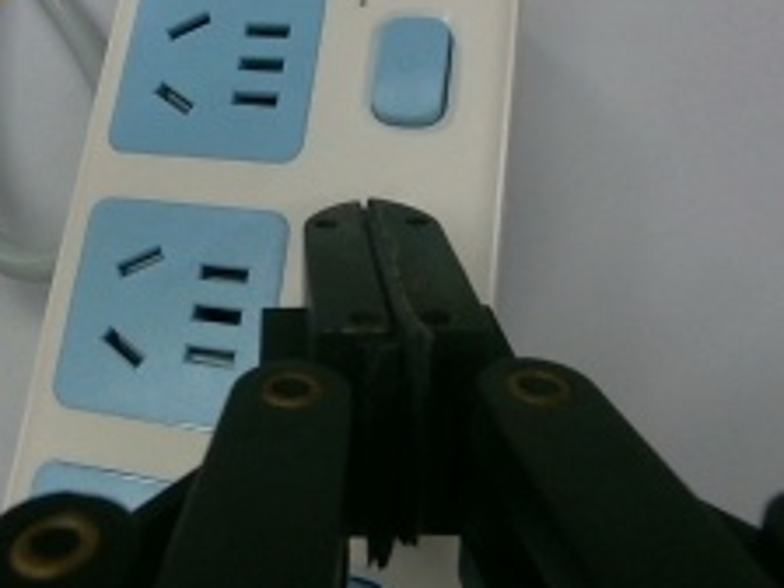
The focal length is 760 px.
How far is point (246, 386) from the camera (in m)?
0.07
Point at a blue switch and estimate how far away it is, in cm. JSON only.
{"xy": [414, 71], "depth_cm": 11.9}
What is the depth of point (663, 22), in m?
0.15
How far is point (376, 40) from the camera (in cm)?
12.4
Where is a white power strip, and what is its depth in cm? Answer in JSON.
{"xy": [299, 145], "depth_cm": 12.1}
